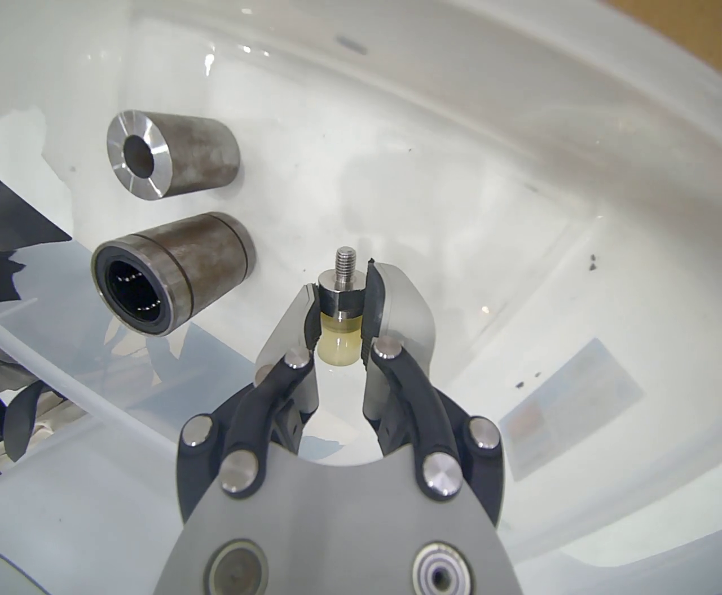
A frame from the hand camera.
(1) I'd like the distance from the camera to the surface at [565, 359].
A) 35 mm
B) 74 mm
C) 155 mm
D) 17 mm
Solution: C
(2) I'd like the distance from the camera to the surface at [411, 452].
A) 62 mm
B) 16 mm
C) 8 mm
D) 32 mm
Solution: A
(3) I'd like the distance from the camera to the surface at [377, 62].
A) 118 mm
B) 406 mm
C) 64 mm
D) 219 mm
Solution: A
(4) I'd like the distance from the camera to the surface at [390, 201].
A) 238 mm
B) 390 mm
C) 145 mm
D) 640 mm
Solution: C
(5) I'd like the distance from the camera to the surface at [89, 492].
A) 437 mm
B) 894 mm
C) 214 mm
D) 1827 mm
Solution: C
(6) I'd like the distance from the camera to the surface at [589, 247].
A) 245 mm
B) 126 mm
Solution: B
